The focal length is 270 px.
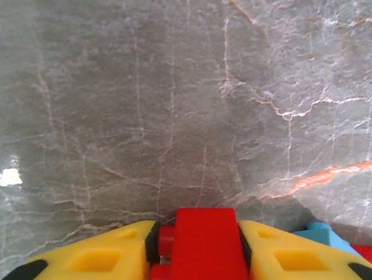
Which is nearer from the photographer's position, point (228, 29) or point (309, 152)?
point (228, 29)

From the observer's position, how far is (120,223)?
90 millimetres

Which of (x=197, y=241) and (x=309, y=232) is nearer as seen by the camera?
(x=197, y=241)

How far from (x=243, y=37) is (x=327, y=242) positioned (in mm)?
78

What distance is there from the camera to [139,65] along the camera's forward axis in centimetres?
7.4

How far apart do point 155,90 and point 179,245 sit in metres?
0.044

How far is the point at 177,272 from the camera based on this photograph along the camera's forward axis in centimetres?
6.8

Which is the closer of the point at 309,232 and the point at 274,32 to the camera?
the point at 274,32

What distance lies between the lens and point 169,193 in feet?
0.297

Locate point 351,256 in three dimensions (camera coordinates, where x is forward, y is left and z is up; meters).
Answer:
(0.065, -0.040, -0.028)

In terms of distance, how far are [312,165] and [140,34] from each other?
7.8cm

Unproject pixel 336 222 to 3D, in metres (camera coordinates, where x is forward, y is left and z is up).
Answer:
(0.118, -0.066, -0.036)

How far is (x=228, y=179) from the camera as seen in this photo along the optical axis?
95 millimetres

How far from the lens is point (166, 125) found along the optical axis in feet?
0.269

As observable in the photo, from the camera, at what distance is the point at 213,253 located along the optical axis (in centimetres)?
7.4

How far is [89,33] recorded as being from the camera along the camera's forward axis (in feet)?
0.224

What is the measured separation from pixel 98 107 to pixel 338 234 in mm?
115
